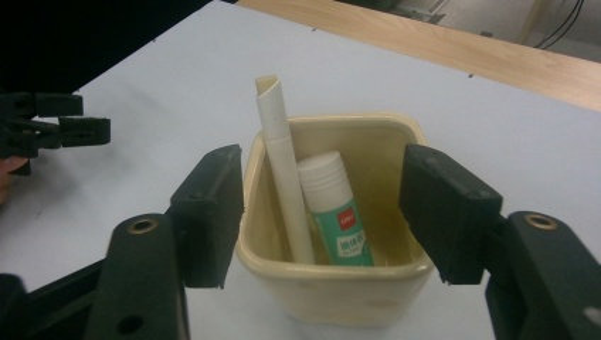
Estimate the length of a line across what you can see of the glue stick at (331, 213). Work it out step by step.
True size ≈ 2.3 cm
Endpoints: (315, 219), (356, 206)
Size in the image = sqrt((356 - 315)^2 + (219 - 206)^2) = 43 px
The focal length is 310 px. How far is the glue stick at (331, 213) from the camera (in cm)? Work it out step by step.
Depth = focal length * true size / size in the image = 310 * 2.3 / 43 = 16.6 cm
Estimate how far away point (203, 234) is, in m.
0.075
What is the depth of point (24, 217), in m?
0.287
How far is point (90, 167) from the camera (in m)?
0.314
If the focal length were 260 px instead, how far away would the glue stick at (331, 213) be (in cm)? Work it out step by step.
Depth = focal length * true size / size in the image = 260 * 2.3 / 43 = 13.9 cm
